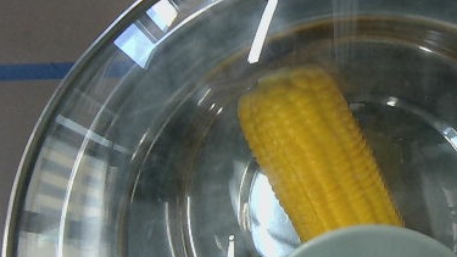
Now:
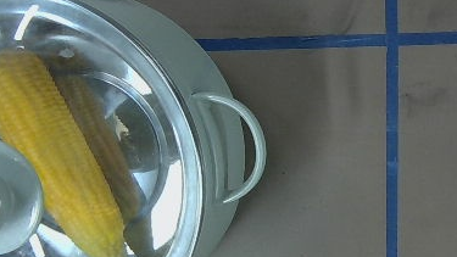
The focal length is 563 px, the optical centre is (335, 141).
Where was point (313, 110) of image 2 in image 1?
out of view
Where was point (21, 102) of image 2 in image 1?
[329, 149]
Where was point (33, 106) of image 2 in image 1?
[345, 154]
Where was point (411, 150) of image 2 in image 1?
out of view
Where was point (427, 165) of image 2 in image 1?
out of view
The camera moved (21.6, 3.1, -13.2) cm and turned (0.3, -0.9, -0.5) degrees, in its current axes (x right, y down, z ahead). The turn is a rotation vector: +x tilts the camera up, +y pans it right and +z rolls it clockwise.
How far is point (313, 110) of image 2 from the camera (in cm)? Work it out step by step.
Same point in image 1: out of view, so can't triangulate
Depth ≈ 46.8 cm
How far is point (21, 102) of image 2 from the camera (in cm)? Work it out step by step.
Same point in image 1: (329, 149)
Lens distortion: small
Corrected for the turn = (329, 149) rotated by (-0.3, 0.9, 0.5) degrees = (338, 152)
Disparity in x = 338 − 21 = 317 px
Pixels from centre = 338 − 335 = 3 px
Depth = (focal length × move right − pixels from centre × move ahead) ÷ disparity = (563 × 21.6 − 3 × (-13.2)) ÷ 317 = (12160.8 − (-39.6)) ÷ 317 = 12200.4 ÷ 317 = 38.5 cm
